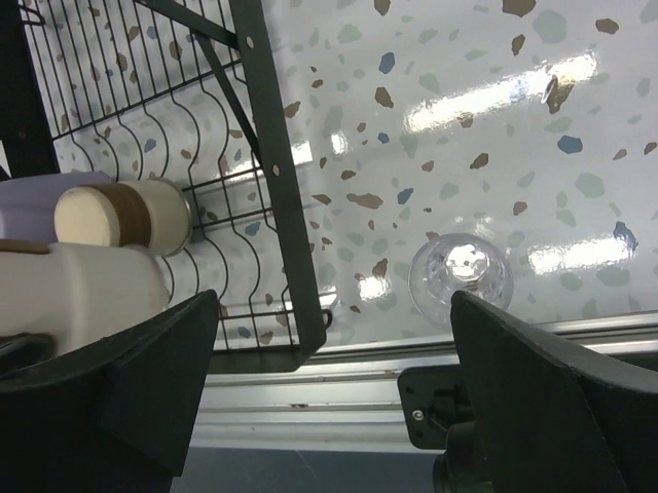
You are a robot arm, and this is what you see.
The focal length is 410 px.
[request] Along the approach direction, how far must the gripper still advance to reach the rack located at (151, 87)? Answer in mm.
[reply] about 300 mm
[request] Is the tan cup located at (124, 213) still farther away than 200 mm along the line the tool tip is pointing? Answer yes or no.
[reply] no
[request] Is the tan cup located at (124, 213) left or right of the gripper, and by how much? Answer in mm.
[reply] left: 165 mm
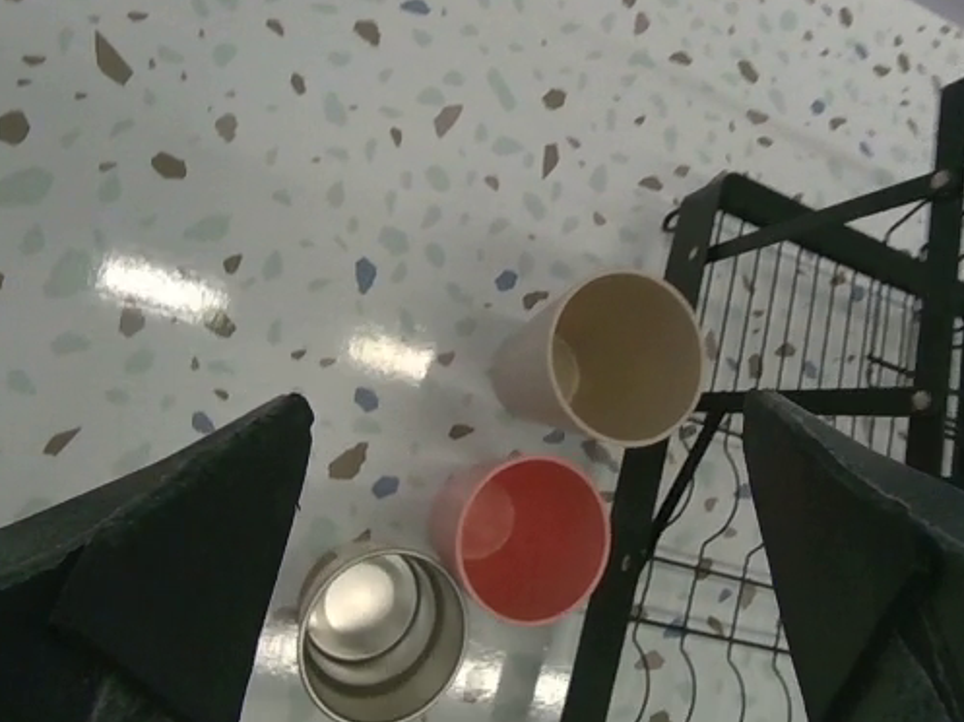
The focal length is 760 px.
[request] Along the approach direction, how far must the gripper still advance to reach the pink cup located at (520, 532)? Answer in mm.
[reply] about 100 mm
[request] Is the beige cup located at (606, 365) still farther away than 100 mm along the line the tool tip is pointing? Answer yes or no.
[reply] yes
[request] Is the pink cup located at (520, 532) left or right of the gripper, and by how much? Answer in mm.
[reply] left: 19 mm
